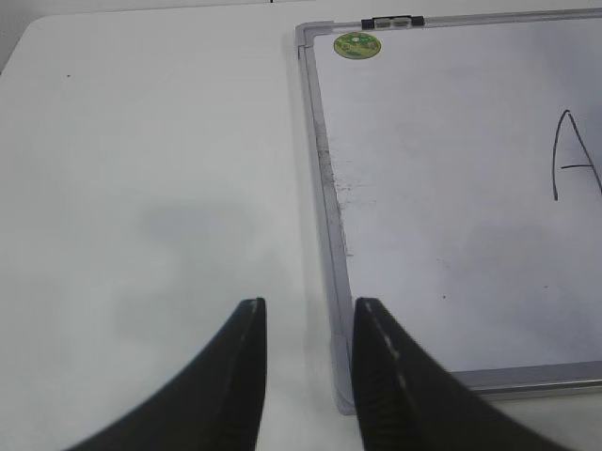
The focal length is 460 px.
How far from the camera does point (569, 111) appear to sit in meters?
0.45

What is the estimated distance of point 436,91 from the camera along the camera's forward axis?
0.48m

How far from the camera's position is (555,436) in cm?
27.6

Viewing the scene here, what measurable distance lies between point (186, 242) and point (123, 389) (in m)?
0.12

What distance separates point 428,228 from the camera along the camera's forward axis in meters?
0.37

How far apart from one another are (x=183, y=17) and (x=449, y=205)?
423 millimetres

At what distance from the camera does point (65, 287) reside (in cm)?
35.2

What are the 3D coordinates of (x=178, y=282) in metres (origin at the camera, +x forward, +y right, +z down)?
(0.351, -0.093, 0.055)

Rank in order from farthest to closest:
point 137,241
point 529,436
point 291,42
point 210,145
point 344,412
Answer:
point 291,42 → point 210,145 → point 137,241 → point 344,412 → point 529,436

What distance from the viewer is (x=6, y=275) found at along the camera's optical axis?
36.0 cm

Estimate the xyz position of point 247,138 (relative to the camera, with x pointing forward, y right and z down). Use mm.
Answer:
(452, -52, -70)

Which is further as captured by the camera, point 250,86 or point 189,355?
point 250,86

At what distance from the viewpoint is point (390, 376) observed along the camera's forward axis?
8.2 centimetres

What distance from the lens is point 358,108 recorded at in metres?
0.47

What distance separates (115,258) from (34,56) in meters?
0.33

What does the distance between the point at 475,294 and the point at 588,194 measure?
0.14 metres

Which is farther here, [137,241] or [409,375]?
[137,241]
